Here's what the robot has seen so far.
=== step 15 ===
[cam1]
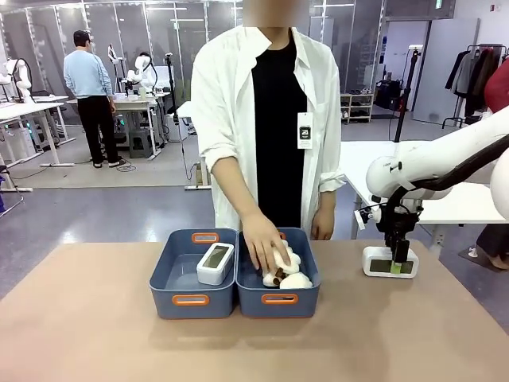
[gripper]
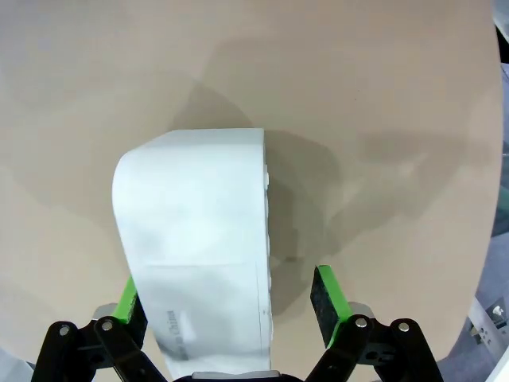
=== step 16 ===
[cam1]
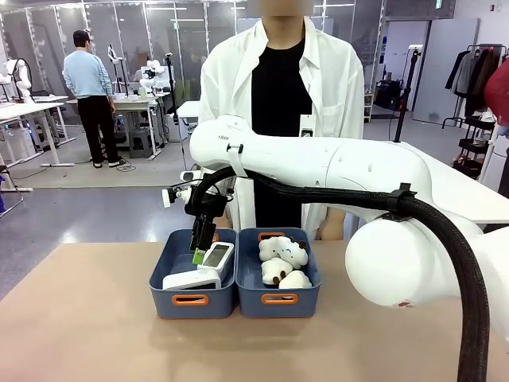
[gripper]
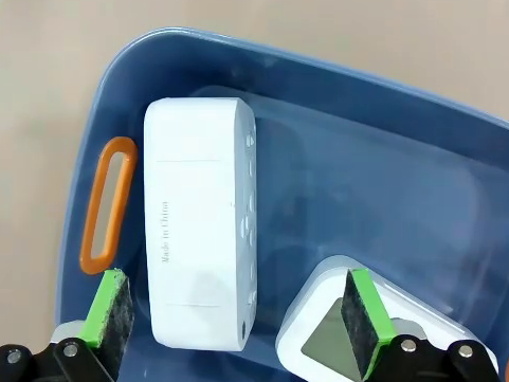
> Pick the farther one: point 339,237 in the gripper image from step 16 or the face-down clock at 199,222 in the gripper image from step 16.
point 339,237 in the gripper image from step 16
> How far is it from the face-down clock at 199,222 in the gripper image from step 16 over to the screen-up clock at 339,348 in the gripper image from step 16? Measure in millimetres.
around 106 mm
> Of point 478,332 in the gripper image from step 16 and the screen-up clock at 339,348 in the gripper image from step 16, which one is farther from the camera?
point 478,332 in the gripper image from step 16
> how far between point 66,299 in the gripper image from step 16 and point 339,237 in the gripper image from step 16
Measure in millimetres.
around 173 mm
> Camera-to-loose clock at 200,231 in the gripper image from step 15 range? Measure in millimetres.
around 83 mm
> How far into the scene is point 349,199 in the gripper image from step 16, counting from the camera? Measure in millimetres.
around 246 mm
